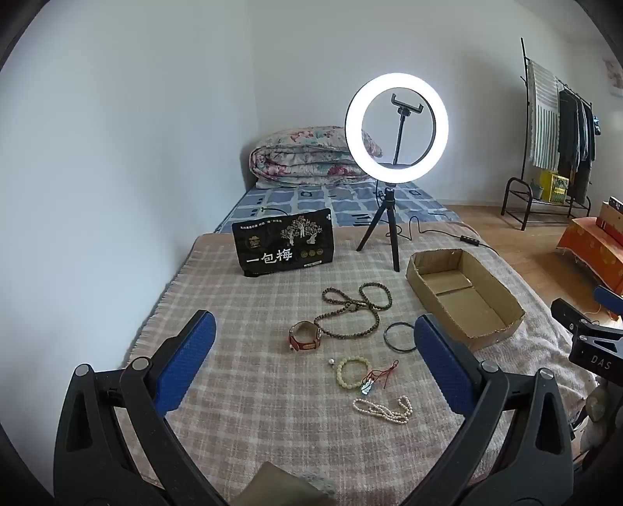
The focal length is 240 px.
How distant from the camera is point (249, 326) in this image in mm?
438

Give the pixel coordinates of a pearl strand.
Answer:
[384,411]

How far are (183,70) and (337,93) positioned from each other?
125.4cm

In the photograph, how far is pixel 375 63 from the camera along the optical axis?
1.37 m

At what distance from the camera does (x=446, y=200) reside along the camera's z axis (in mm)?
1909

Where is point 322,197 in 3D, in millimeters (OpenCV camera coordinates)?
(48, -230, 1135)

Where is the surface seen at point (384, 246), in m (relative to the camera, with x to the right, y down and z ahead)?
(0.211, 0.004, 0.685)

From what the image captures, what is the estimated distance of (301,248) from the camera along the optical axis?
588mm

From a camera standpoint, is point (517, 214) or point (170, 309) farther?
point (517, 214)

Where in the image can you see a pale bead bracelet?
[352,373]

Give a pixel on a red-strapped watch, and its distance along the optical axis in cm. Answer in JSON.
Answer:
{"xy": [306, 336], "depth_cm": 41.4}

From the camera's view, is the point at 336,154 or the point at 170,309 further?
the point at 336,154

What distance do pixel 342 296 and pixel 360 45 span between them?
180.9cm

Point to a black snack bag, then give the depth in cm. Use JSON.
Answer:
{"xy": [284, 242], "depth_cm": 57.4}

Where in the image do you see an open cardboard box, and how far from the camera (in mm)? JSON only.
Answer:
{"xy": [465, 300], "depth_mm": 444}

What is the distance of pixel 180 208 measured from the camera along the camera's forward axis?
0.64 m

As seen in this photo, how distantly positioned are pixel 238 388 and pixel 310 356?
5.25 inches

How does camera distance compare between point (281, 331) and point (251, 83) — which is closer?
point (281, 331)

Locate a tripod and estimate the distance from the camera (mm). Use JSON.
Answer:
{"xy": [390, 206], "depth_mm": 570}

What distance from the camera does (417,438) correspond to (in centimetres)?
22.5

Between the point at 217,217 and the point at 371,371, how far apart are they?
82.7 cm

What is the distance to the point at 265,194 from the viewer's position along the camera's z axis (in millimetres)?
1260

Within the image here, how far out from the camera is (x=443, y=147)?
0.48 meters
